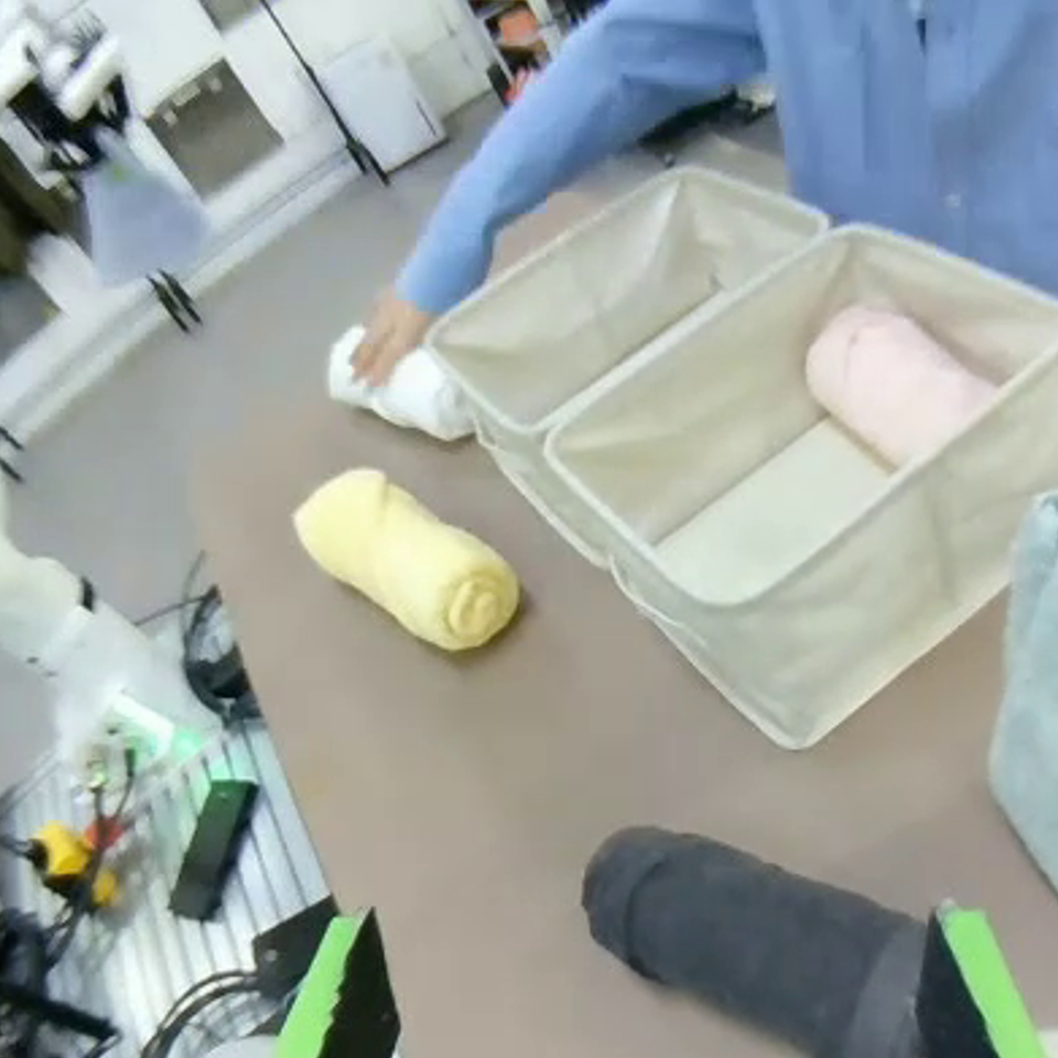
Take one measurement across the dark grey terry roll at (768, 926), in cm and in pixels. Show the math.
Physical span ≈ 7.9 cm
Opposite edges: (730, 1019), (790, 874)
Apparent span = √((790 - 730)² + (1019 - 874)²) = 157 px
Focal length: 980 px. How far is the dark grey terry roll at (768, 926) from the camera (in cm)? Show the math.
Distance from the camera = focal length · physical span / apparent span = 980 · 7.9 / 157 = 49.3 cm
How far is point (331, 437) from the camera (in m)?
0.997
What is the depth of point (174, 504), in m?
2.837
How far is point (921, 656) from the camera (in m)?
0.585
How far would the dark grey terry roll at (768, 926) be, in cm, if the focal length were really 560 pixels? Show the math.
Distance from the camera = focal length · physical span / apparent span = 560 · 7.9 / 157 = 28.2 cm
